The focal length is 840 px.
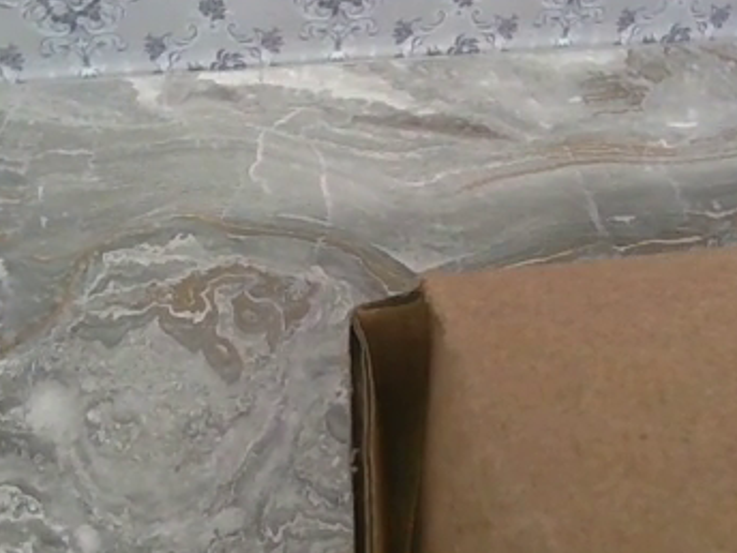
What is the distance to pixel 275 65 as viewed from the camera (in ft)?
1.301

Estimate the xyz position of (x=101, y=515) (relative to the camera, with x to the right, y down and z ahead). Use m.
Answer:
(-0.079, 0.070, 0.245)

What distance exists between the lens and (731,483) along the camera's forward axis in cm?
7.1

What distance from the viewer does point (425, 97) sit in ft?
1.234

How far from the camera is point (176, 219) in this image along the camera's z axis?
1.059 ft

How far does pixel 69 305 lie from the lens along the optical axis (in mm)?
294

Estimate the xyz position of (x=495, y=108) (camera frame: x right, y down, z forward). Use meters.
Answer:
(0.056, -0.073, 0.375)

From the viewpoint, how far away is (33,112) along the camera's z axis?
1.172ft

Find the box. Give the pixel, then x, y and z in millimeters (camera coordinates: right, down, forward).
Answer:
[731, 541], at (30, 21, 66)

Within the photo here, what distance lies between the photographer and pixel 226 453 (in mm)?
260

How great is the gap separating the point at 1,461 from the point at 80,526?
1.35 inches

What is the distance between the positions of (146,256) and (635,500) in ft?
0.860

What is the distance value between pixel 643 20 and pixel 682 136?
9.2cm

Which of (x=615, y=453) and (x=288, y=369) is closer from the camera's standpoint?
(x=615, y=453)

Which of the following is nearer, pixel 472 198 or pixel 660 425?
pixel 660 425

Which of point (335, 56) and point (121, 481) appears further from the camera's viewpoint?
point (335, 56)

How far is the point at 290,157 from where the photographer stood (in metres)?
0.348

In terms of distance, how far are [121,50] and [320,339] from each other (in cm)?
18.6
